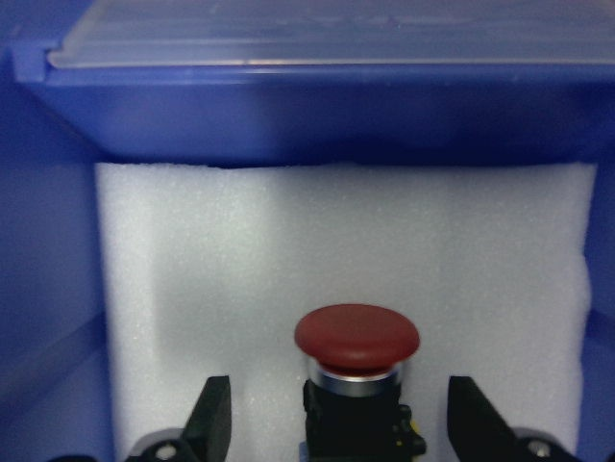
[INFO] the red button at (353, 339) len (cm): 3.8
